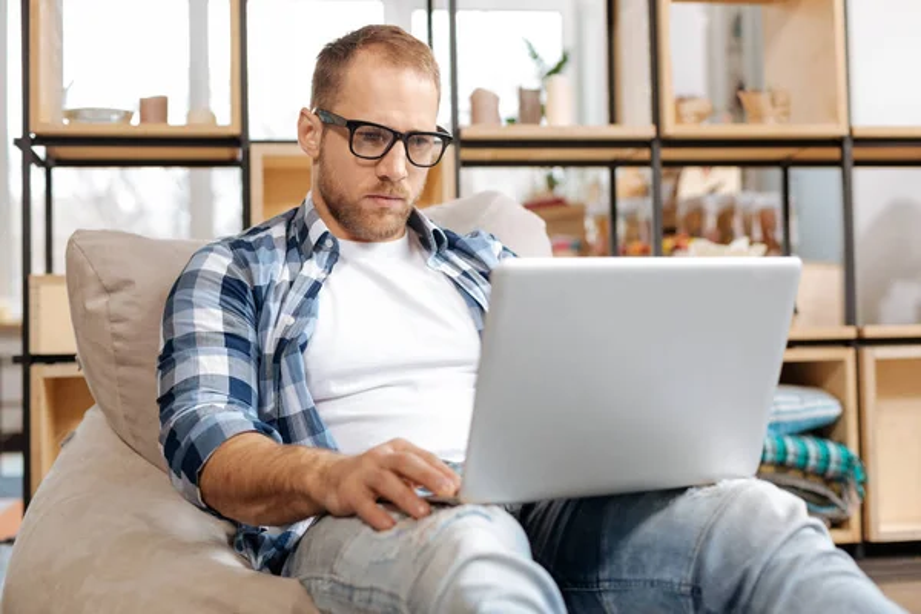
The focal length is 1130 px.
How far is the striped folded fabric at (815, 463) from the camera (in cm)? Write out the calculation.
Endpoints: (764, 441), (866, 476)
Real size ≈ 25.0 cm
Size in pixels = √((866 - 764)² + (476 - 441)²) = 108 px
Depth = focal length × real size / size in pixels = 1130 × 25.0 / 108 = 261.6 cm
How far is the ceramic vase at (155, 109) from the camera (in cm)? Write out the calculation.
Endpoints: (139, 109), (168, 109)
Real size ≈ 6.9 cm
Size in pixels = 168 - 139 = 29 px
Depth = focal length × real size / size in pixels = 1130 × 6.9 / 29 = 268.9 cm
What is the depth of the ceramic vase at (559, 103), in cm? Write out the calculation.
Endpoints: (558, 74), (559, 126)
Real size ≈ 13.0 cm
Size in pixels = √((559 - 558)² + (126 - 74)²) = 52 px
Depth = focal length × real size / size in pixels = 1130 × 13.0 / 52 = 282.5 cm
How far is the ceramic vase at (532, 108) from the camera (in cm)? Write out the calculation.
Endpoints: (530, 88), (530, 124)
Real size ≈ 9.0 cm
Size in pixels = 124 - 88 = 36 px
Depth = focal length × real size / size in pixels = 1130 × 9.0 / 36 = 282.5 cm
